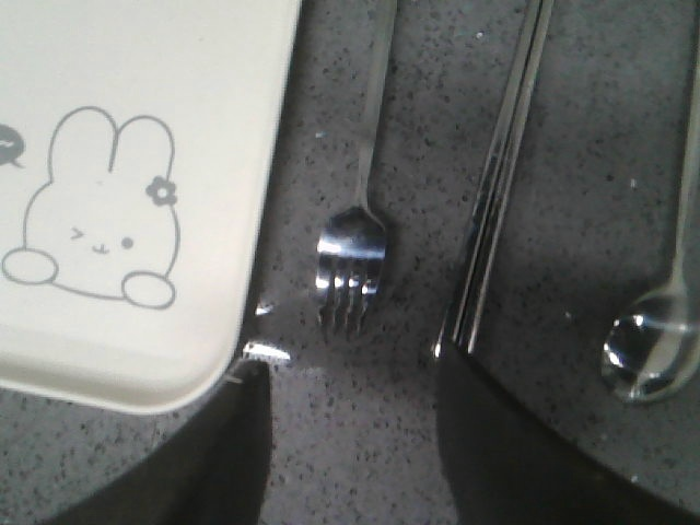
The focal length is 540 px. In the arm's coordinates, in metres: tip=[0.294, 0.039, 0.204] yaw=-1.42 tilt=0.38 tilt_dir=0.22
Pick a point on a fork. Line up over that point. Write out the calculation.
Fork: at (351, 248)
Where the gripper would land: (365, 338)
Error right in the picture: about -0.004 m
Error up in the picture: about 0.034 m
Picture right, in the arm's axes = (cos(yaw), sin(yaw)) = (cos(-1.42), sin(-1.42)) = (0.150, -0.989)
Picture up, in the arm's axes = (-sin(yaw), cos(yaw)) = (0.989, 0.150)
Move = error right * picture right + error up * picture up = -0.004 * (0.150, -0.989) + 0.034 * (0.989, 0.150) = (0.033, 0.009) m
New position = tip + move = (0.294, 0.039) + (0.033, 0.009) = (0.327, 0.048) m
Length of the move = sqrt(0.033^2 + 0.009^2) = 0.034 m
Lined up already (within 0.02 m)? 0.034 >= 0.02, so no
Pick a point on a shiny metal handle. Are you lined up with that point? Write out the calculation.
Shiny metal handle: at (377, 70)
Where the gripper would land: (365, 338)
Error right in the picture: about 0.008 m
Error up in the picture: about 0.103 m
Picture right, in the arm's axes = (cos(yaw), sin(yaw)) = (cos(-1.42), sin(-1.42)) = (0.150, -0.989)
Picture up, in the arm's axes = (-sin(yaw), cos(yaw)) = (0.989, 0.150)
Move = error right * picture right + error up * picture up = 0.008 * (0.150, -0.989) + 0.103 * (0.989, 0.150) = (0.103, 0.008) m
New position = tip + move = (0.294, 0.039) + (0.103, 0.008) = (0.397, 0.047) m
Length of the move = sqrt(0.103^2 + 0.008^2) = 0.103 m
Lined up (within 0.02 m)? 0.103 >= 0.02, so no
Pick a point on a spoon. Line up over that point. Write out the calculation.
Spoon: at (652, 345)
Where the gripper would land: (365, 338)
Error right in the picture: about 0.108 m
Error up in the picture: about -0.005 m
Picture right, in the arm's axes = (cos(yaw), sin(yaw)) = (cos(-1.42), sin(-1.42)) = (0.150, -0.989)
Picture up, in the arm's axes = (-sin(yaw), cos(yaw)) = (0.989, 0.150)
Move = error right * picture right + error up * picture up = 0.108 * (0.150, -0.989) + (-0.005) * (0.989, 0.150) = (0.011, -0.108) m
New position = tip + move = (0.294, 0.039) + (0.011, -0.108) = (0.305, -0.069) m
Length of the move = sqrt(0.011^2 + (-0.108)^2) = 0.109 m
Lined up already (within 0.02 m)? 0.109 >= 0.02, so no
